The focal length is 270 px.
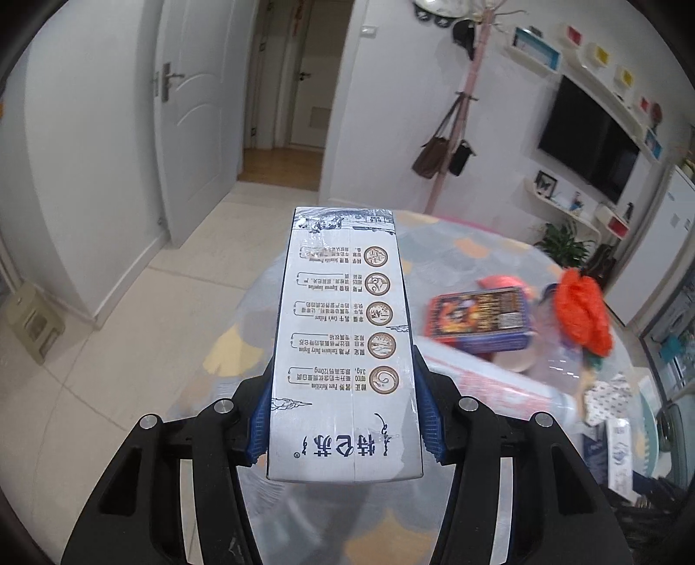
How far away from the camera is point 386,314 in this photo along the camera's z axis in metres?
0.11

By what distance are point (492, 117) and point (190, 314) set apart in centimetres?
207.6

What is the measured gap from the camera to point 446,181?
1.66 metres

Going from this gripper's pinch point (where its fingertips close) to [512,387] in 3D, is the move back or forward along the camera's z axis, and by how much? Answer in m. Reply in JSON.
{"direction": "forward", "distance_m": 0.036}

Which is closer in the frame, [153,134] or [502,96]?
[153,134]

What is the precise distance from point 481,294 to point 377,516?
208 mm

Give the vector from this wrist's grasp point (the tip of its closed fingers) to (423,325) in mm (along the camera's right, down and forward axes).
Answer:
(74, 2, 124)

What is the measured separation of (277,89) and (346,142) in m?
1.73

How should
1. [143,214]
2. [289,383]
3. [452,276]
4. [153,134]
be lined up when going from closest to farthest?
[289,383] → [452,276] → [153,134] → [143,214]

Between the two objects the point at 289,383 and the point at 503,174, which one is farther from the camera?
the point at 503,174

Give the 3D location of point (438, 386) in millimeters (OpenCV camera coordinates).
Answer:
(32, 35, 87)

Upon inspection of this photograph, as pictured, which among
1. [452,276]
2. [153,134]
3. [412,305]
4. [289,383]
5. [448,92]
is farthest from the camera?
[448,92]

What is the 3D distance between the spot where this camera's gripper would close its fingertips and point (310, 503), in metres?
0.11

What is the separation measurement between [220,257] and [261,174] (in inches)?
47.92

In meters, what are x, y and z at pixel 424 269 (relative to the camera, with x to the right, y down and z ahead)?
(0.092, -0.022, 0.316)

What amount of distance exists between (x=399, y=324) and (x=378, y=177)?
1.79 meters

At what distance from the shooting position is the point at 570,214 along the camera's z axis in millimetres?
1507

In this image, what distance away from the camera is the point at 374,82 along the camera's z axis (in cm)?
128.1

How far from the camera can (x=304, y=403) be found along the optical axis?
8.8 centimetres

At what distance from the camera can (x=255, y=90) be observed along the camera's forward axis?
231.0 cm

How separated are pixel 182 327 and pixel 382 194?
1.50m

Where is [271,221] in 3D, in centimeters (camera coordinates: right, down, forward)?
(-51.6, -44.7, 170.9)

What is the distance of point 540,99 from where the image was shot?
1091 millimetres

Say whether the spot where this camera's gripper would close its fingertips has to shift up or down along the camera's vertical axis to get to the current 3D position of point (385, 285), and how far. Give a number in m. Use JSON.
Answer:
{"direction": "up", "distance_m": 0.036}

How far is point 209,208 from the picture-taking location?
1.67 metres

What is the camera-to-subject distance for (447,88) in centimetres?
122.6

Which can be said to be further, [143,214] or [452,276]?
[143,214]
